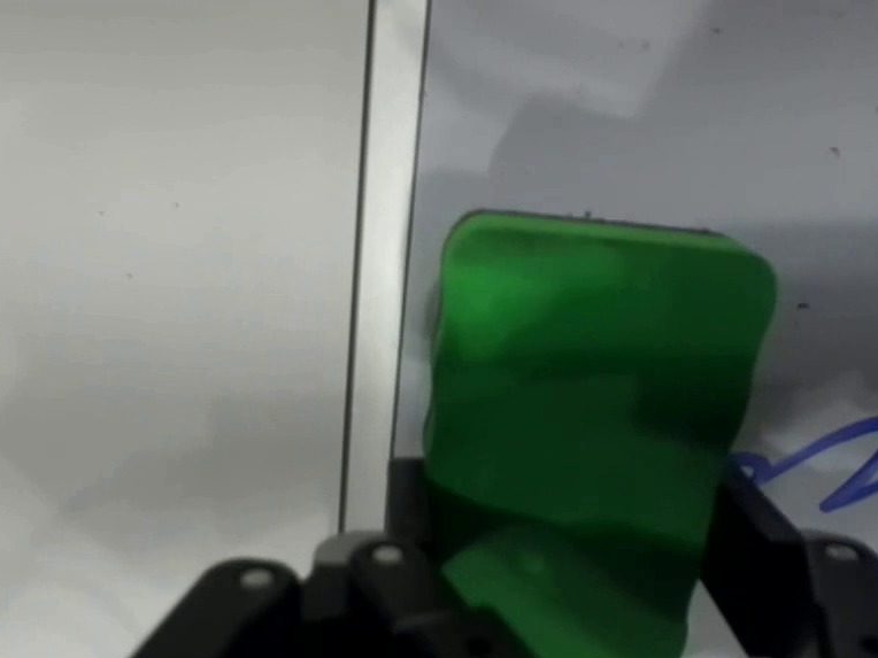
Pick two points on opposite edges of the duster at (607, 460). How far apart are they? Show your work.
Real size ≈ 5.5 cm
Edge pixels: (425, 440), (720, 473)
Apparent size = √((720 − 425)² + (473 − 440)²) = 297 px
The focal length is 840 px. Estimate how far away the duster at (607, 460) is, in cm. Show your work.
Depth = focal length × real size ÷ apparent size = 840 × 5.5 ÷ 297 = 15.6 cm
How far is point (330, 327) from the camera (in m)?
0.216
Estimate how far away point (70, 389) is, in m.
0.242
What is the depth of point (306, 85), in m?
0.197
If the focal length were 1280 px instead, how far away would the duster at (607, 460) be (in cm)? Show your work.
Depth = focal length × real size ÷ apparent size = 1280 × 5.5 ÷ 297 = 23.7 cm
